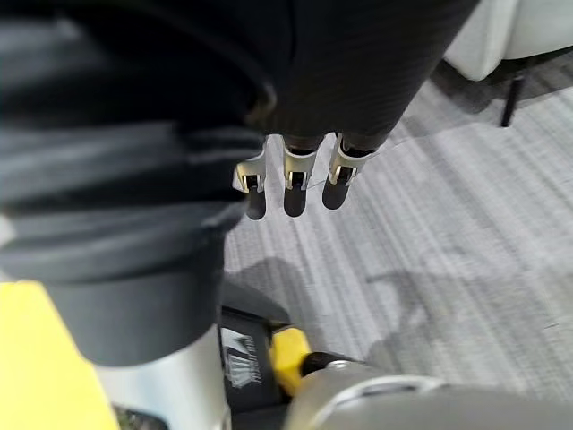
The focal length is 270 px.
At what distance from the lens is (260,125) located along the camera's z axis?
6.2 cm

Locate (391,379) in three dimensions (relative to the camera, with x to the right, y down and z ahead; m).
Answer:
(0.071, 0.096, 0.168)

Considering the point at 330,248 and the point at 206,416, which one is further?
the point at 330,248

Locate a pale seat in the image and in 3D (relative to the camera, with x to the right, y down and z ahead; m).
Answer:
(511, 35), at (0.353, -0.290, 0.393)

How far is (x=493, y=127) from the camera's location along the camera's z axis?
0.564 meters

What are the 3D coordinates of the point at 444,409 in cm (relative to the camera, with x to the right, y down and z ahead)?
(9.1, 10.2, 14.7)

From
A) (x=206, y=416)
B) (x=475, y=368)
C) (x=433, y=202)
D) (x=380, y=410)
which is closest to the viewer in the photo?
(x=206, y=416)

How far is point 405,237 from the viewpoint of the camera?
56.2 cm

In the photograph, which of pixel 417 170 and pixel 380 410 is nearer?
pixel 380 410

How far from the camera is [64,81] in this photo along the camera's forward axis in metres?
0.036

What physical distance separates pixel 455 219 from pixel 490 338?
221mm

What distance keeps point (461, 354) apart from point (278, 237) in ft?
1.431

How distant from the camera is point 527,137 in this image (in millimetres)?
529

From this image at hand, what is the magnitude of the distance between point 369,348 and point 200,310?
0.540 metres

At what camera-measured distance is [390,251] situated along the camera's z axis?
1.848ft

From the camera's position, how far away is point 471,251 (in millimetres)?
504

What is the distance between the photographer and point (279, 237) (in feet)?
2.268

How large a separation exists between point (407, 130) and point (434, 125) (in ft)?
0.187
